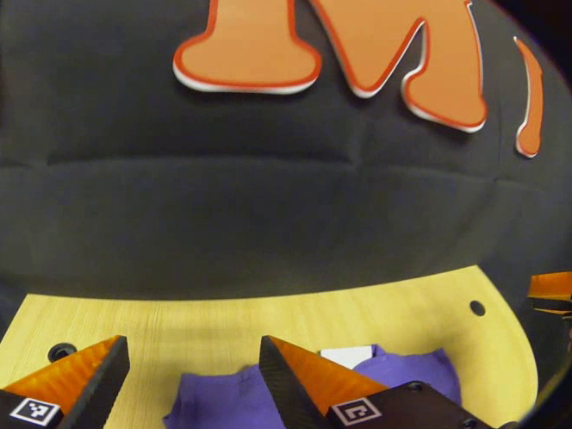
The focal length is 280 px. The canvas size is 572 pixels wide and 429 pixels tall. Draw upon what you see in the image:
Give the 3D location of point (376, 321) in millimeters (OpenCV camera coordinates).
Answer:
(186, 216, 468)

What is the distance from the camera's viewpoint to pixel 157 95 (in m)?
0.186

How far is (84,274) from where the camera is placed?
318 millimetres

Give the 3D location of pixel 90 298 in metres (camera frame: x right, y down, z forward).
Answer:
(-0.333, 0.169, 0.369)

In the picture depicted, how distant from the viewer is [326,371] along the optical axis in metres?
0.109

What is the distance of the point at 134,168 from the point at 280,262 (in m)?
0.249

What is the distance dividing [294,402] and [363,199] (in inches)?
10.92

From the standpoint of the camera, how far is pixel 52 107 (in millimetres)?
160

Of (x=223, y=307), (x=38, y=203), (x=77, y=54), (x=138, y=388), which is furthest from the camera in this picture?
(x=223, y=307)

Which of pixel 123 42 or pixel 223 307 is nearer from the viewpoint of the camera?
pixel 123 42

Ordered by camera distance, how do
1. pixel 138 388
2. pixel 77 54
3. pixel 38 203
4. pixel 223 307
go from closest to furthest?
pixel 77 54 < pixel 38 203 < pixel 138 388 < pixel 223 307

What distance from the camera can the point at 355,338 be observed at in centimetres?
43.1

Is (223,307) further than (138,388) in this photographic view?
Yes

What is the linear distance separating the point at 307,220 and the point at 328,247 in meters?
0.079

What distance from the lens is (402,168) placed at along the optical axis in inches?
12.02

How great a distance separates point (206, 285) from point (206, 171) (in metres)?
0.225

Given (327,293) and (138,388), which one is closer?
(138,388)

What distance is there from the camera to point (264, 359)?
0.146m

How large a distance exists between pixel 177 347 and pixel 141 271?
5.99 inches

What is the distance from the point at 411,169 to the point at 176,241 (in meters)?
0.306

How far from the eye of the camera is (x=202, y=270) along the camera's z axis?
0.365 meters

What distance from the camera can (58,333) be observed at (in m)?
0.303

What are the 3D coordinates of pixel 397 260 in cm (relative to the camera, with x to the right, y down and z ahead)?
(21.2, 8.8, 47.5)
